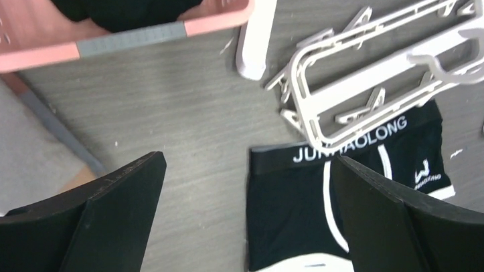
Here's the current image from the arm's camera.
(1) To get to the underwear at column 298, row 245 in this view, which way must the basket at column 23, row 37 slide, left or right?
a. right
b. left
Solution: a. right
(2) The basket at column 23, row 37 doesn't move, so does the underwear at column 298, row 245 have to travel farther from the camera or closer to the camera to get to it?
a. closer
b. farther
Solution: a. closer
(3) With the basket at column 23, row 37 as the fixed target, is the underwear at column 298, row 245 moved down or up in the image?
a. down
b. up
Solution: b. up
